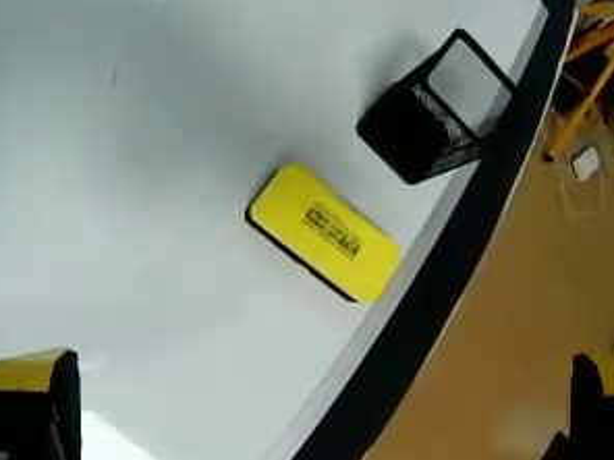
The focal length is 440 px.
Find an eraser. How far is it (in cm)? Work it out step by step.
Position in the image: (320, 231)
Edges: (264, 185), (388, 283)
Size in pixels = √((388 - 264)² + (283 - 185)²) = 158 px
Physical size ≈ 11.2 cm
Distance = focal length × physical size / size in pixels = 440 × 11.2 / 158 = 31.2 cm
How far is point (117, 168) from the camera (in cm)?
27.2
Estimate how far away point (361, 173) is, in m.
0.351
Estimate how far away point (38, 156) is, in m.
0.250
